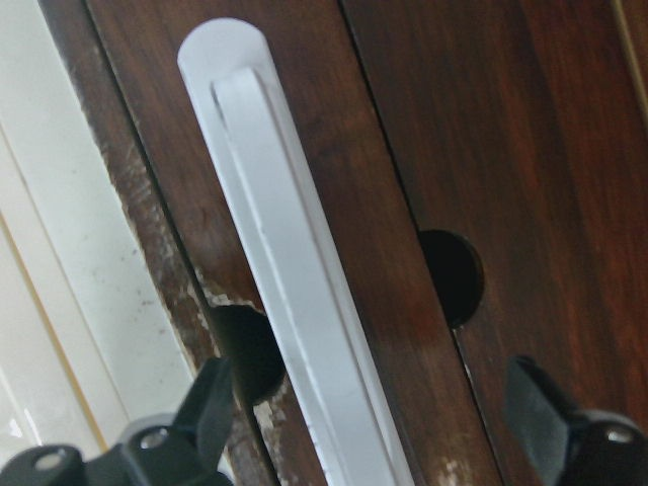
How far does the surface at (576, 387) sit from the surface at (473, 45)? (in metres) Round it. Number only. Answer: 0.14
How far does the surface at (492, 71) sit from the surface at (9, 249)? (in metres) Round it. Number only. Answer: 0.18
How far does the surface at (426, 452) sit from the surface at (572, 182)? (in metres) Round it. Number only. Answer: 0.12
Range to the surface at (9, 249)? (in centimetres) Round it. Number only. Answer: 16
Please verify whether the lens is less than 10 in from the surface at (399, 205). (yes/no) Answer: yes
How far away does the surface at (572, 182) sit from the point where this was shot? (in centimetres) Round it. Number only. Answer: 18
